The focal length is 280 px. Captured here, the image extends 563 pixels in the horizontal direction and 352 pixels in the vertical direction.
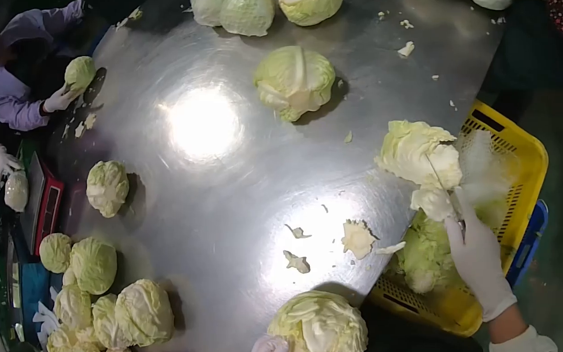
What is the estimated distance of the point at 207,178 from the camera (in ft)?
1.79

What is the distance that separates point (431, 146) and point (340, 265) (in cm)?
24.8

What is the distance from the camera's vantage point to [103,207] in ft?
1.93

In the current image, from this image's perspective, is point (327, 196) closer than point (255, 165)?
Yes

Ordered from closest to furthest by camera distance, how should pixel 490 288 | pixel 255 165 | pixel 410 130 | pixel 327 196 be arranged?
pixel 490 288
pixel 410 130
pixel 327 196
pixel 255 165

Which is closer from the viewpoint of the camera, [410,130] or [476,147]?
[410,130]

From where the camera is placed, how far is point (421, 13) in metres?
0.50

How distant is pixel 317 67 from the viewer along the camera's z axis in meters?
0.42

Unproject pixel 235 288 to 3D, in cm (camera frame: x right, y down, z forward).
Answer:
(-9.7, 20.8, 49.6)

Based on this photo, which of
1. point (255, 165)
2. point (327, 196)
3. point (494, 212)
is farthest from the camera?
point (494, 212)

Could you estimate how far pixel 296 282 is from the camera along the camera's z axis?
449 mm

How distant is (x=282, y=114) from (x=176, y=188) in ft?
0.94

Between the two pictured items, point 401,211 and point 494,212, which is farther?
point 494,212

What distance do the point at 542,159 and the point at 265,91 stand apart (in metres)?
0.78

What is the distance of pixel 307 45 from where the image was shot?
1.845ft

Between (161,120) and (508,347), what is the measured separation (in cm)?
78.5

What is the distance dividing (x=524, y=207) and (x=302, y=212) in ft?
2.04

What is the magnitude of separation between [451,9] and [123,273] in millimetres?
1050

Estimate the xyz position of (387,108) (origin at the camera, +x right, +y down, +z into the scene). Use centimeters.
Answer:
(18.1, -12.4, 45.6)

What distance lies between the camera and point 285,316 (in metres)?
0.32

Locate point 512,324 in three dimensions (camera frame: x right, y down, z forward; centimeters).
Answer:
(27.1, 18.1, 21.3)

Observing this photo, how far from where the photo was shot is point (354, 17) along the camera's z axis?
549 millimetres

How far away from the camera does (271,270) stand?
0.47 metres
